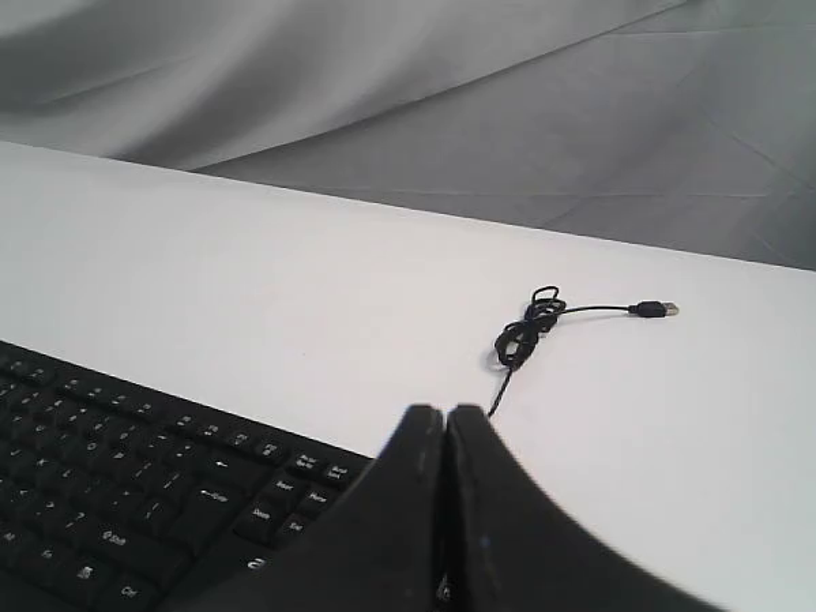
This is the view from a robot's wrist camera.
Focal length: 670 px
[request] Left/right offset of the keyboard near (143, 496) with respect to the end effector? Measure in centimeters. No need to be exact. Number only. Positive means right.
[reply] -14
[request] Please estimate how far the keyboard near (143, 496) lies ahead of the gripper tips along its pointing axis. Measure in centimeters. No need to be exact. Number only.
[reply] 18
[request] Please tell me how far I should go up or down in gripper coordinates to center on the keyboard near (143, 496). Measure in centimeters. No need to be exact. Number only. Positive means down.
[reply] 13
